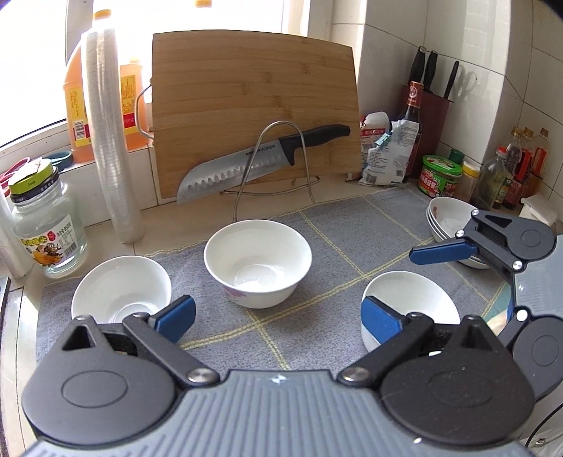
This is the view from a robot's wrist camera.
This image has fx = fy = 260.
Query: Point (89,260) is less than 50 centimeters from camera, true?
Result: Yes.
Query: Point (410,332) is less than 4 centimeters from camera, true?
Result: No.
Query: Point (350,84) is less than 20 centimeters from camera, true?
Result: No.
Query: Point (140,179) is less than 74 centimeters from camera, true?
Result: Yes.
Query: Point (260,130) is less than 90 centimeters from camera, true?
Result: Yes.
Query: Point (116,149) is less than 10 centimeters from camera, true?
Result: No.
